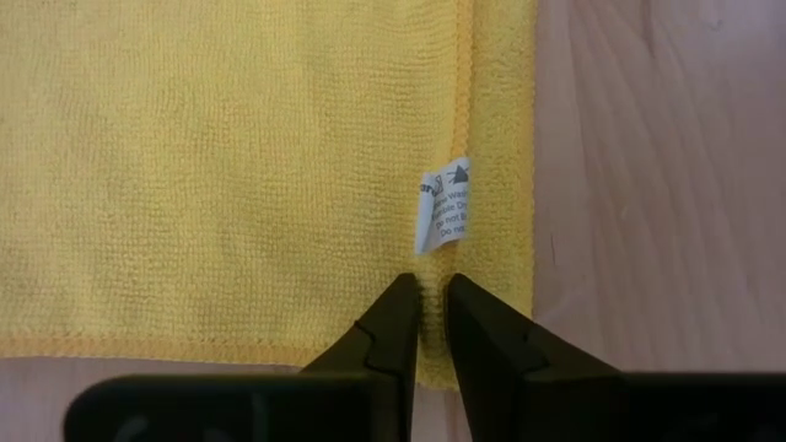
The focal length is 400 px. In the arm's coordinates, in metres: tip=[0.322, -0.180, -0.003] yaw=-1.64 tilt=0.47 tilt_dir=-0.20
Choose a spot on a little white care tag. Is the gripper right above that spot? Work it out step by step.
Little white care tag: at (445, 204)
Going straight down, the gripper lands at: (430, 292)
Error right in the image ≈ 0.003 m
Error up in the image ≈ 0.025 m
Image right, in the arm's axes = (cos(yaw), sin(yaw)) = (cos(-1.64), sin(-1.64)) = (-0.069, -0.998)
Image up, in the arm's axes = (-sin(yaw), cos(yaw)) = (0.998, -0.069)
Move = error right · image right + error up · image up = 0.003 · (-0.069, -0.998) + 0.025 · (0.998, -0.069) = (0.025, -0.005) m
New position = tip + move = (0.322, -0.180) + (0.025, -0.005) = (0.347, -0.185) m
Distance to move = √(0.025² + (-0.005)²) = 0.025 m
Lined up (within 0.02 m)? 0.025 ≥ 0.02, so no
